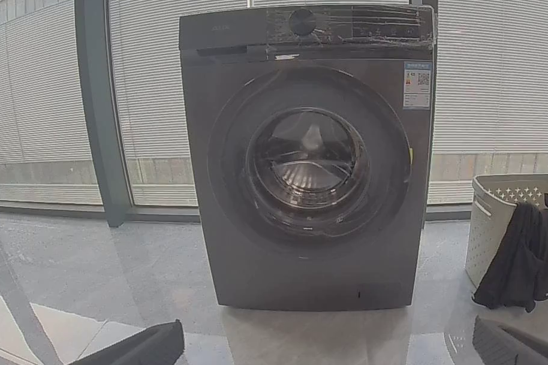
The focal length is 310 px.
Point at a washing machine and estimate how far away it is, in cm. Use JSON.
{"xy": [307, 103], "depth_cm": 65.3}
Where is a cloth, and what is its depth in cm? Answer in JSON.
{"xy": [547, 247], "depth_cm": 71.0}
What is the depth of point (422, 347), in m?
0.71
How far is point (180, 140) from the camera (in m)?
1.35
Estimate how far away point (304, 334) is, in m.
0.77
